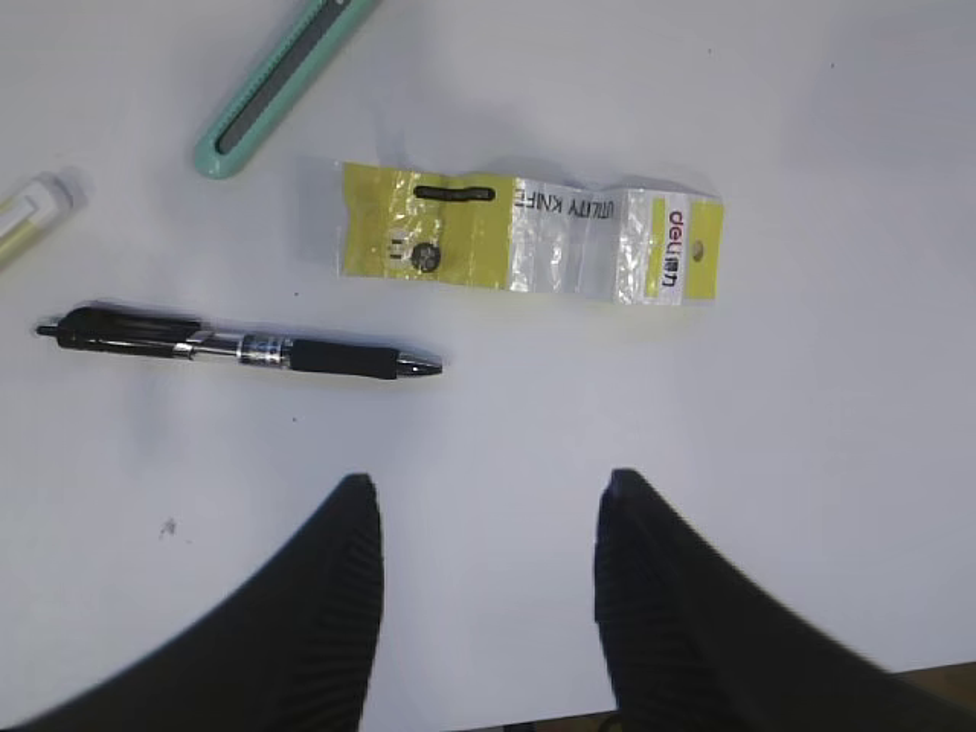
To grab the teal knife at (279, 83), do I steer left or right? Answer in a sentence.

The side of the gripper that the teal knife at (279, 83) is on is the left.

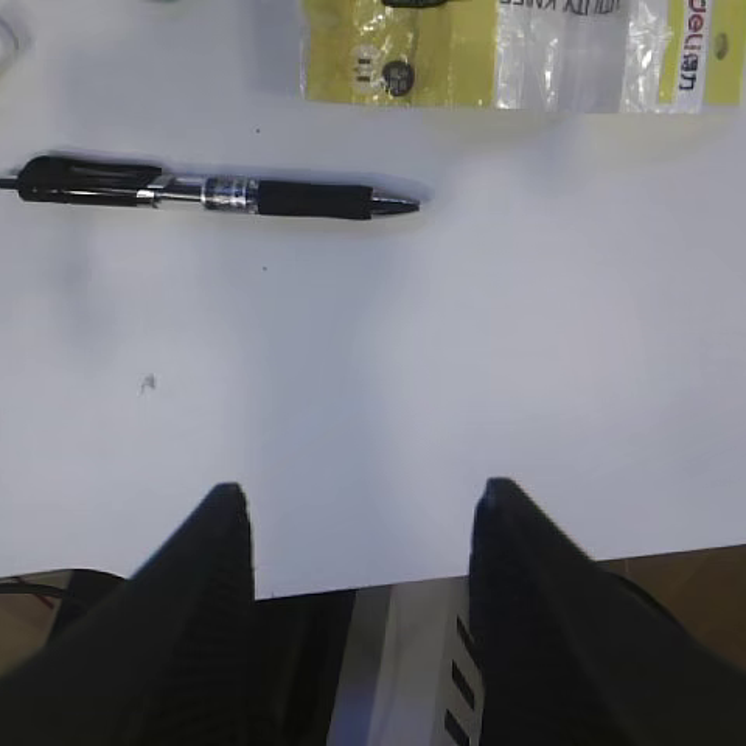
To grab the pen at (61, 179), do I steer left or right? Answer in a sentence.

The side of the gripper that the pen at (61, 179) is on is the left.

